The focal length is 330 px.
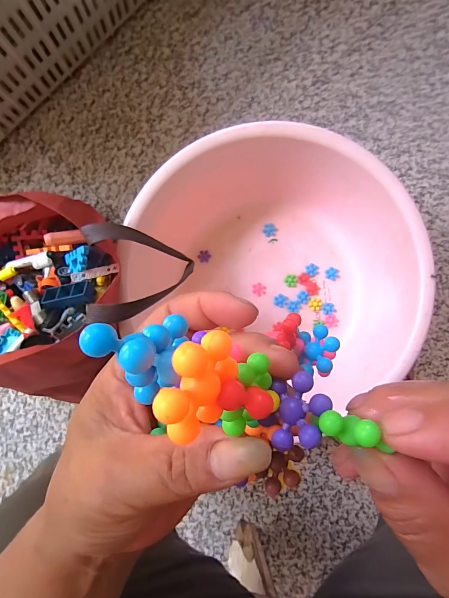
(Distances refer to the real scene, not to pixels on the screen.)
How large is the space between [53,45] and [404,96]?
69.0 cm

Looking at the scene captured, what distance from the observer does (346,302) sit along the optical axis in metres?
0.65

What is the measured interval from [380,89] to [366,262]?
0.38m

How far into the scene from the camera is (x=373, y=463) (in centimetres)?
8.9

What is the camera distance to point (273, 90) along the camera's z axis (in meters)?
0.72

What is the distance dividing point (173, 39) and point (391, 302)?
70.4 centimetres

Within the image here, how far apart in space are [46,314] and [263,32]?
0.72m

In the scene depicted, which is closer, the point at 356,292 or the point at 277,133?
the point at 277,133

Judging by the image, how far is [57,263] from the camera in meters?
0.49

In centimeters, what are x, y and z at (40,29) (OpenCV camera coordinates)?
(-30.8, -45.2, 61.8)

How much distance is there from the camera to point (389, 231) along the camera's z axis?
55.1 cm

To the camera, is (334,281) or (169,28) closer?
(334,281)

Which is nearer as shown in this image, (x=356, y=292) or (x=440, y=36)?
(x=356, y=292)

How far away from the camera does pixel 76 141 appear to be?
2.434 feet

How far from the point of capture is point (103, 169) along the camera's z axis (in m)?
0.73

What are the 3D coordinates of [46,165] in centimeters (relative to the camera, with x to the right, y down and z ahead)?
(-37.5, -27.6, 74.5)

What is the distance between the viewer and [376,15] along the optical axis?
72.4 centimetres

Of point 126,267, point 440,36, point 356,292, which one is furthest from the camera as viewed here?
point 440,36

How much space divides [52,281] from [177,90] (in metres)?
0.51

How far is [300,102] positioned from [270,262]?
0.34 metres

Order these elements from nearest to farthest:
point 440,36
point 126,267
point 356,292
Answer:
point 126,267
point 356,292
point 440,36

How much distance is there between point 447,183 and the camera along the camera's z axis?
67.4cm

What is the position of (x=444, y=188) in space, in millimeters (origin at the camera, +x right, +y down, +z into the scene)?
(460, -224, 673)
